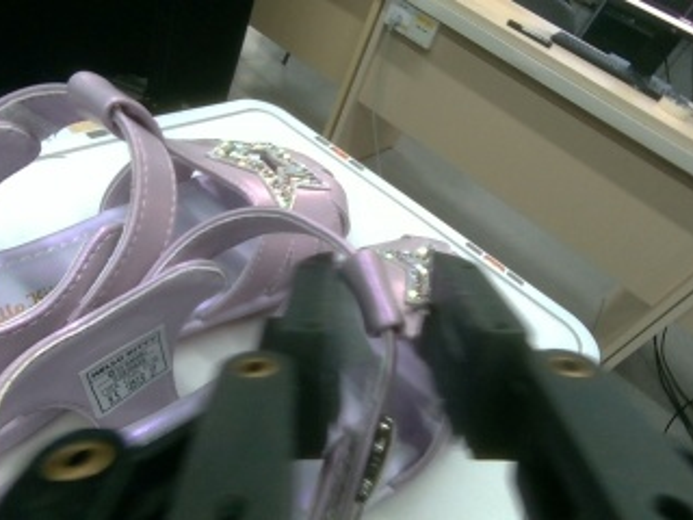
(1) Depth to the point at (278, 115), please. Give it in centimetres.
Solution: 28.1 centimetres
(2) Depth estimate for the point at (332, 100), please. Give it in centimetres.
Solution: 225.0 centimetres
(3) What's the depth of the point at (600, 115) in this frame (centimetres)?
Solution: 116.8 centimetres
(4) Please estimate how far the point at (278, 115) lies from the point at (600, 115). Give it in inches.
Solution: 45.0 inches
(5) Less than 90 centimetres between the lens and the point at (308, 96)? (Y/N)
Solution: N
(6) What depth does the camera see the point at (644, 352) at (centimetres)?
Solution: 166.5 centimetres
